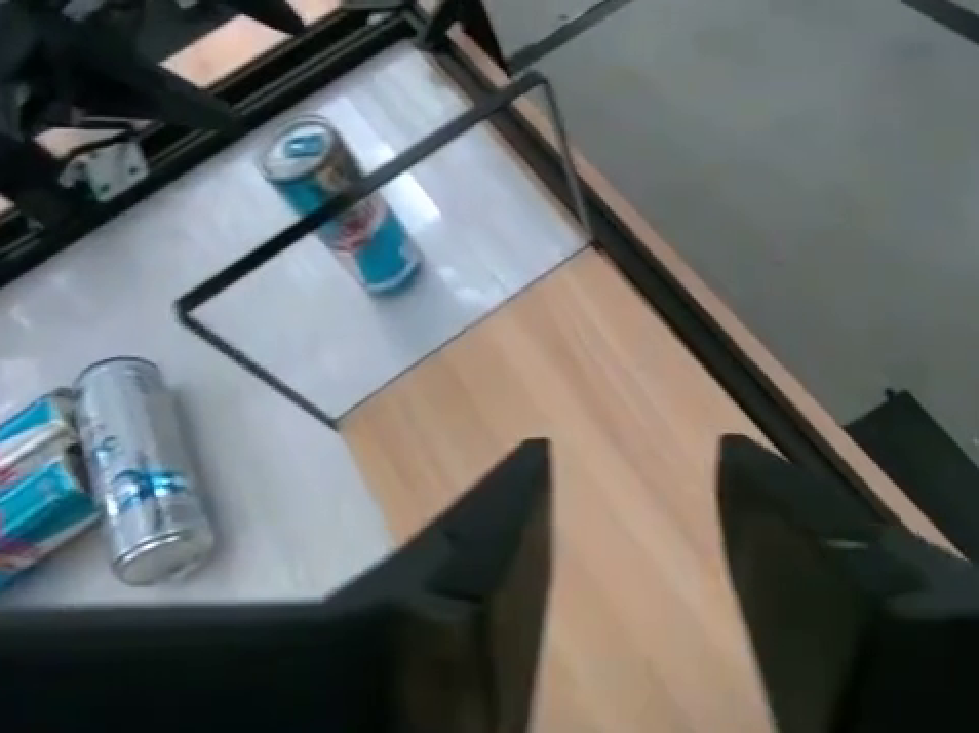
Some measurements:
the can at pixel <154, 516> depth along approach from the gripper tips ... 25.3 cm
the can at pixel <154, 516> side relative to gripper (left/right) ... left
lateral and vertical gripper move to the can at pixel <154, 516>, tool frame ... left 26.6 cm, down 17.3 cm
